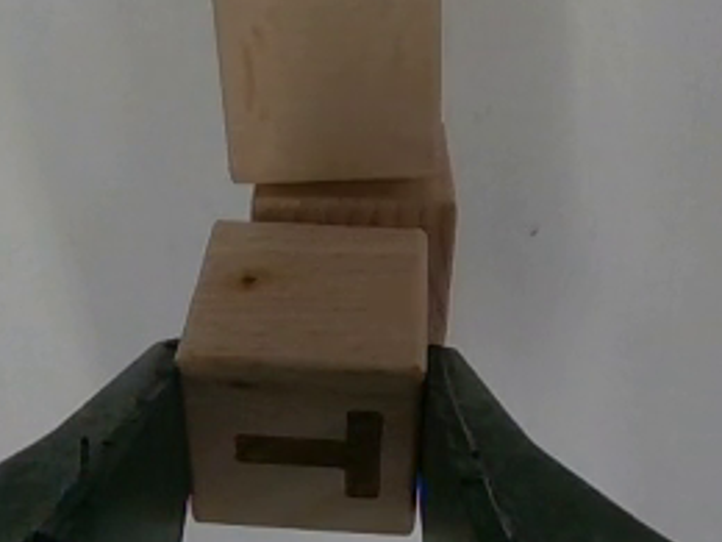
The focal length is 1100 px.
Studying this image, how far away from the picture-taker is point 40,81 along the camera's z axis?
240mm

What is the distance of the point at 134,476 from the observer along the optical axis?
0.360ft

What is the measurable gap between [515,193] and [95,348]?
0.11 meters

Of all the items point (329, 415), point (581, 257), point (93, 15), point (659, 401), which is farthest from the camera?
point (659, 401)

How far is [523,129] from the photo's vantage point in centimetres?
24.9

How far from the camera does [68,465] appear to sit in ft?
0.32

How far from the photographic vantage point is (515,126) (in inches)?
9.80

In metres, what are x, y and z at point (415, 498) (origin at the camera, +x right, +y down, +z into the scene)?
(0.007, 0.029, 0.143)

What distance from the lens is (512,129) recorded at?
0.25m

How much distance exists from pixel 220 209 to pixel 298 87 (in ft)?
0.38

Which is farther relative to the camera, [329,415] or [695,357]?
[695,357]

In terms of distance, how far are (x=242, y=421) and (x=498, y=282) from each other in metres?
0.14

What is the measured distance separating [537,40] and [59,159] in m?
0.11

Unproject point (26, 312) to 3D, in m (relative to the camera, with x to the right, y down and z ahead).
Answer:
(-0.084, 0.010, 0.274)

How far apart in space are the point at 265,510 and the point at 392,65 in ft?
0.20

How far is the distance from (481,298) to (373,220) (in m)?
0.12

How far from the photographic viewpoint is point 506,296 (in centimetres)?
27.4

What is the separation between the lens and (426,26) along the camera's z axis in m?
0.14

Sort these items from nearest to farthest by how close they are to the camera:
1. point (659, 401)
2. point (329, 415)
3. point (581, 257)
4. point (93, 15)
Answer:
point (329, 415)
point (93, 15)
point (581, 257)
point (659, 401)

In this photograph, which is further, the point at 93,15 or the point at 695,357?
the point at 695,357

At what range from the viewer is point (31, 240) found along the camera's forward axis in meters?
0.26

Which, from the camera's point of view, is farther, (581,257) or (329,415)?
(581,257)

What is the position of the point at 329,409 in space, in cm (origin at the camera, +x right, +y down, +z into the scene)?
(-0.4, 1.7, 13.4)
